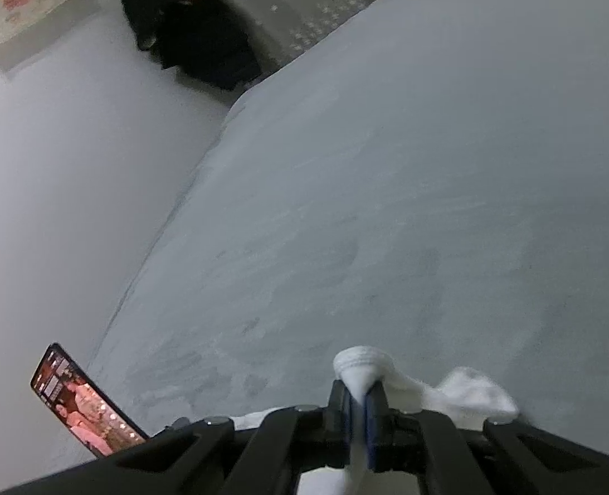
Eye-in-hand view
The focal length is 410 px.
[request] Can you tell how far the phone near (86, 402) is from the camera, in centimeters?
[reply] approximately 38.9 cm
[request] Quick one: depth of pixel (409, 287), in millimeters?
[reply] approximately 284 mm
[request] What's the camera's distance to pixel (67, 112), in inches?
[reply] approximately 71.9 in
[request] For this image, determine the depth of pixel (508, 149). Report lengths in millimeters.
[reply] approximately 289 mm
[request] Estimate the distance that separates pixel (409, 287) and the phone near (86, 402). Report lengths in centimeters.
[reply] approximately 36.0 cm
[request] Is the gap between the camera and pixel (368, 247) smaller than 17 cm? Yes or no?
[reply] no
